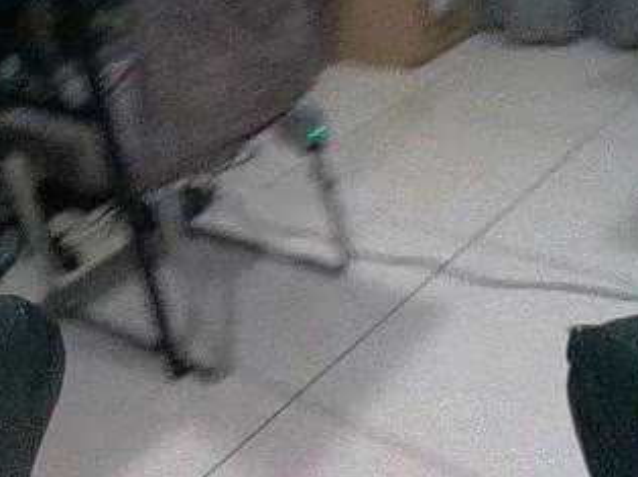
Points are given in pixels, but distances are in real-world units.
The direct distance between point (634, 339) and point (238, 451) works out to 45.7 inches.
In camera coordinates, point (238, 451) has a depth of 47.2 inches.
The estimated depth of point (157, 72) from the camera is 43.1 inches.
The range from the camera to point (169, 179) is 47.0 inches.
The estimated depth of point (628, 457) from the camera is 3.5 inches.
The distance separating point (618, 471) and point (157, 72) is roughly 41.8 inches.
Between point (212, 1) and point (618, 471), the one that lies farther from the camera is point (212, 1).
